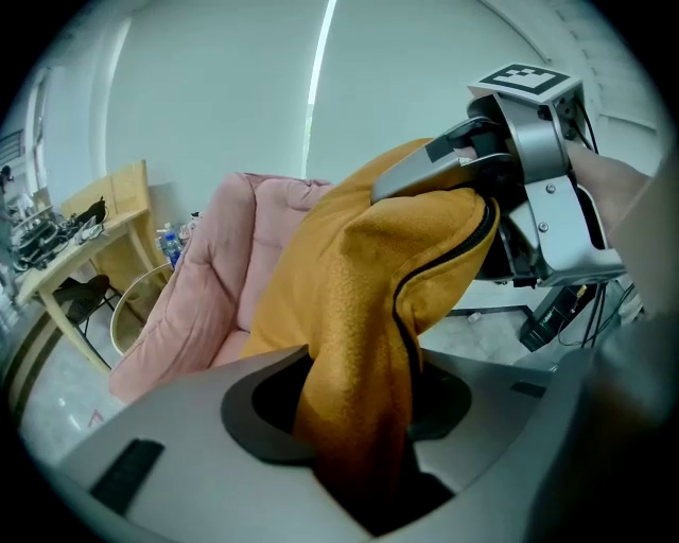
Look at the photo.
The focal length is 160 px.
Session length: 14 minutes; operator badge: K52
> Between the pink seat at 206,286 and pixel 258,175, how much farther out is the latter in centimeters?
around 10.7 cm
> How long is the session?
14 minutes
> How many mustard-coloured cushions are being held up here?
Just one
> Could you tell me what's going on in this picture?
Two grippers are holding a fabric cushion in front of a padded armchair in a room with a wooden table off to the side.
> depth of pixel 211,361
Give it in centimeters.
around 32.6 cm
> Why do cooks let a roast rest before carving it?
Resting helps the meat hold on to its juices when it is sliced.
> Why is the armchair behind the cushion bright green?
The armchair isn't green; it's pink.
